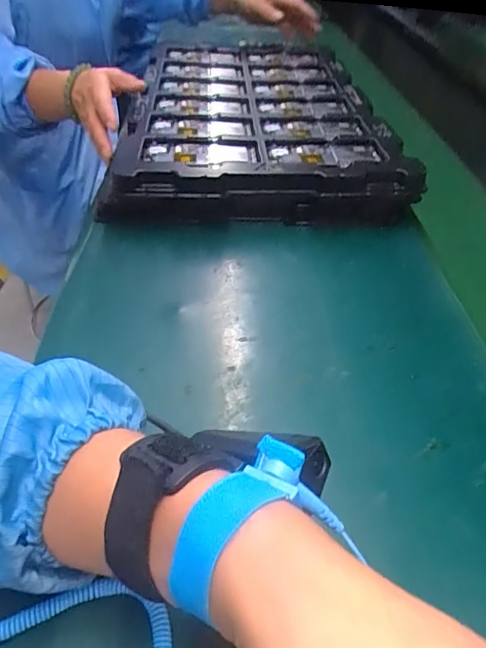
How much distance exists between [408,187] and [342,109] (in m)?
0.257

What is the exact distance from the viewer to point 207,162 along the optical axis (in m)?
0.540

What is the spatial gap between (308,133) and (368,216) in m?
0.174

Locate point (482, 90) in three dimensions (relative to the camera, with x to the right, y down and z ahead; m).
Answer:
(0.648, -0.630, 1.324)

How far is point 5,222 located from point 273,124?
0.670 meters

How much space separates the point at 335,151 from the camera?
58.0 centimetres

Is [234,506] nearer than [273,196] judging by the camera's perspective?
Yes

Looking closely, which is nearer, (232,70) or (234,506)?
(234,506)

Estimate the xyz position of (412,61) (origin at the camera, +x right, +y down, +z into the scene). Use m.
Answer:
(0.429, -0.665, 1.240)

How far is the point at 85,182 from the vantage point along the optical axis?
99.4 centimetres

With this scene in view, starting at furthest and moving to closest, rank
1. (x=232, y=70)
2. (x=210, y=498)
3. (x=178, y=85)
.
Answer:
(x=232, y=70) > (x=178, y=85) > (x=210, y=498)

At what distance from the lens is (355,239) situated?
0.522 meters

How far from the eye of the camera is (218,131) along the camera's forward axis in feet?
2.094

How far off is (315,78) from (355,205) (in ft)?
1.343

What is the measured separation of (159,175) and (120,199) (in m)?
0.050

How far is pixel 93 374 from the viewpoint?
0.242m

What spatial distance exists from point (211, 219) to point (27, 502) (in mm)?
378

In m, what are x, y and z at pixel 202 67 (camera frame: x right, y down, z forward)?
(-0.076, -0.486, 0.928)

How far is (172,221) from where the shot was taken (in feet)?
1.761

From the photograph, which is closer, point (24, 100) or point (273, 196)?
point (273, 196)

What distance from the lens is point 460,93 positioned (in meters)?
1.332

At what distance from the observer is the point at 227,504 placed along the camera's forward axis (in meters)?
0.176

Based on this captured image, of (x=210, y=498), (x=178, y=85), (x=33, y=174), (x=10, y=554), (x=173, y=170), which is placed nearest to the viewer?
(x=210, y=498)
